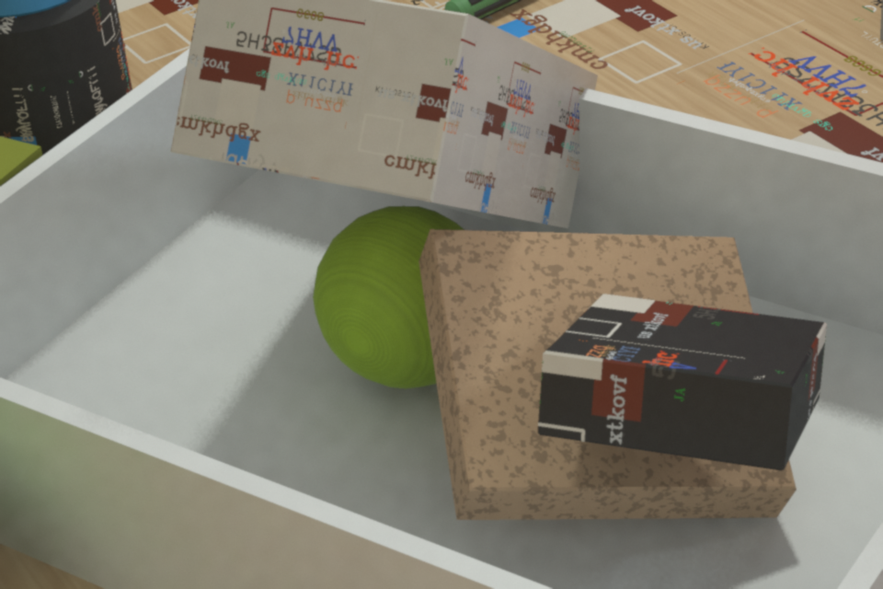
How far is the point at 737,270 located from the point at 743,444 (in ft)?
0.472

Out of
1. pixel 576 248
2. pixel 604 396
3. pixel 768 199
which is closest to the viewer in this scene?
pixel 604 396

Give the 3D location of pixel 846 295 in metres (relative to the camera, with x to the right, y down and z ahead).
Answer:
(0.156, 0.001, 0.830)

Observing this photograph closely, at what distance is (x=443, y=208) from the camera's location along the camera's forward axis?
925 mm

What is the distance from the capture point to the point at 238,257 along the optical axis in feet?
2.976

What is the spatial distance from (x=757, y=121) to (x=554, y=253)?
0.231 metres

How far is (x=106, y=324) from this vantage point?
0.875 meters

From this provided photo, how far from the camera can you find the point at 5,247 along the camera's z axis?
0.830m

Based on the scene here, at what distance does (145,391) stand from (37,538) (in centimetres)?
9.5

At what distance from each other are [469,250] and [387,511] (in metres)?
0.098

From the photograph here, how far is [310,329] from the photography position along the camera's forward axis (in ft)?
2.826

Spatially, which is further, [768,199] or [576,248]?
[768,199]

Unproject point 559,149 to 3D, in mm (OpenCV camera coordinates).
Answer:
(46, -56, 839)

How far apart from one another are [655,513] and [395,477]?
10.2 cm

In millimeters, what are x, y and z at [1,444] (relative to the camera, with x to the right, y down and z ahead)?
(-151, 52, 739)

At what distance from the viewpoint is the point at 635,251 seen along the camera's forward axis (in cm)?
77.9

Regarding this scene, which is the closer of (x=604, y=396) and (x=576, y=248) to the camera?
(x=604, y=396)

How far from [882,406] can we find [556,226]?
0.167 m

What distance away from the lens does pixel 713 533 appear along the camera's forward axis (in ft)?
2.452

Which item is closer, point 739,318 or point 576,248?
point 739,318

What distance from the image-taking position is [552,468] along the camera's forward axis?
71.8 cm

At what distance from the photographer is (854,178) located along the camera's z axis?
0.797 metres

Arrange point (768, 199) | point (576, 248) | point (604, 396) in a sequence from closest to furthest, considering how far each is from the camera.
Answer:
1. point (604, 396)
2. point (576, 248)
3. point (768, 199)
